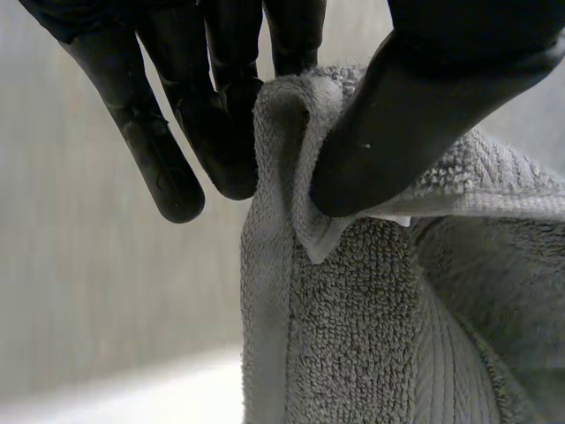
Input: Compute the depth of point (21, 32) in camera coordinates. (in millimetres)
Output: 435 millimetres
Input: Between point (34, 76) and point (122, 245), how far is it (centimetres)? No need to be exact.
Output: 25 centimetres
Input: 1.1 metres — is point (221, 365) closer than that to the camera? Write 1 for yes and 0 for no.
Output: 1
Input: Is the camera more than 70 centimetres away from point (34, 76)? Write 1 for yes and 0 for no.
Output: 0
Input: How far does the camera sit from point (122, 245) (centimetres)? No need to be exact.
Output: 51 centimetres
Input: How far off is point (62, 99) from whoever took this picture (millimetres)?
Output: 460 millimetres
